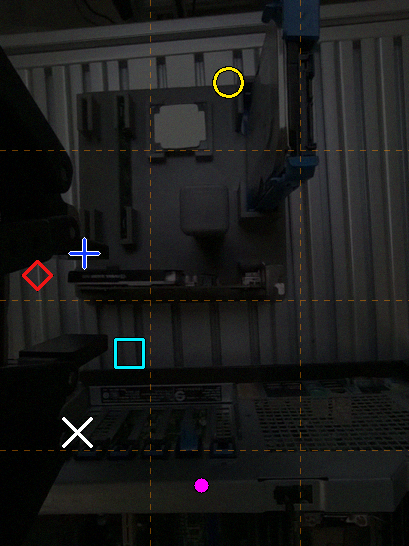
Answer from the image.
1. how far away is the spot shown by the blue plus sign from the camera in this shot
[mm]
approx. 123 millimeters
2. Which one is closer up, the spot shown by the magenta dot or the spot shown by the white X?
the spot shown by the magenta dot
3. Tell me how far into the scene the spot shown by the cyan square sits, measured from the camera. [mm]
approx. 345 millimeters
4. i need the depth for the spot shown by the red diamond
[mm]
approx. 350 millimeters
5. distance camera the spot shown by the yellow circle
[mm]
approx. 340 millimeters
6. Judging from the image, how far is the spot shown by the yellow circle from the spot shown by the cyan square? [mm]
approx. 296 millimeters
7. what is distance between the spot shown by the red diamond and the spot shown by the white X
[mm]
approx. 163 millimeters
